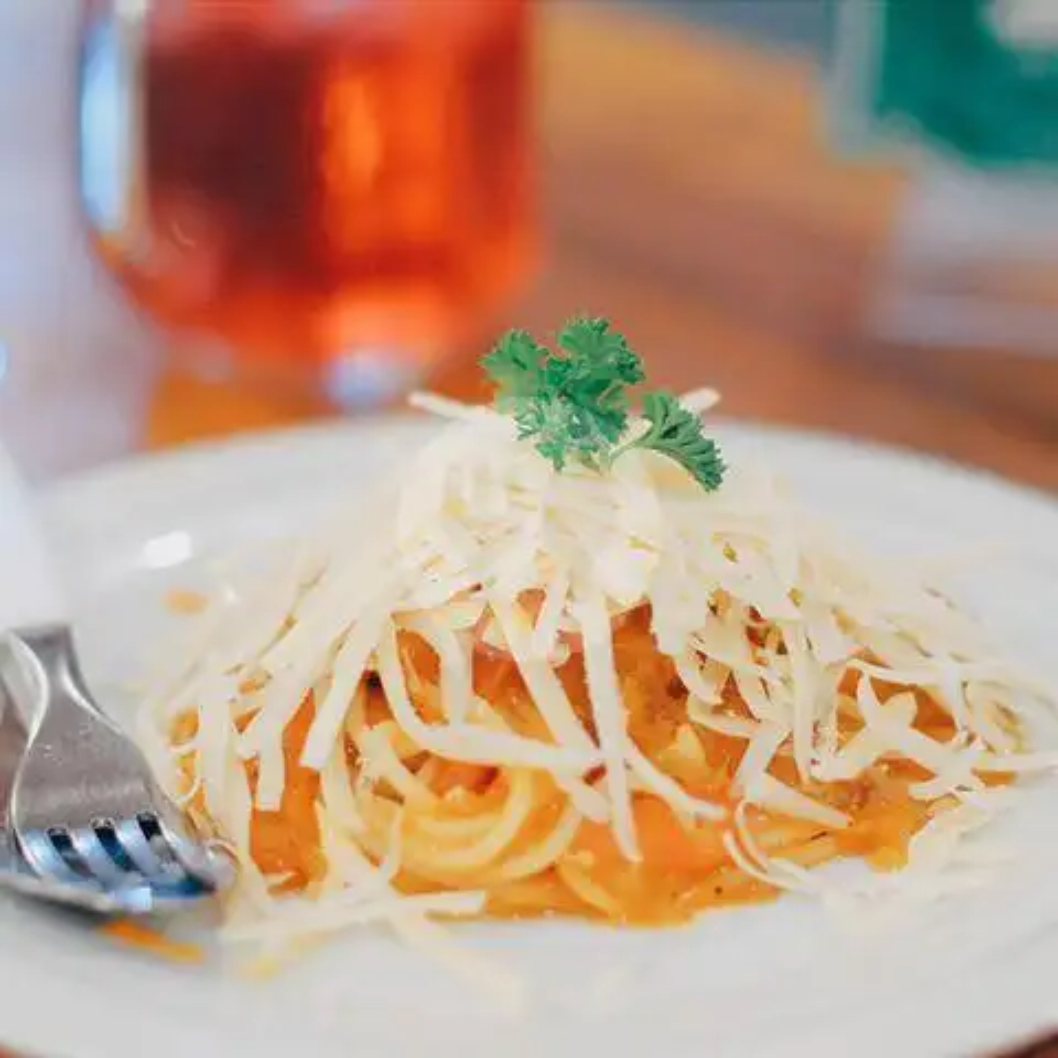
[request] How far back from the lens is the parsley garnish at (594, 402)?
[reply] 0.496 metres.
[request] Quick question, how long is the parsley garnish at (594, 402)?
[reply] 0.040 metres.
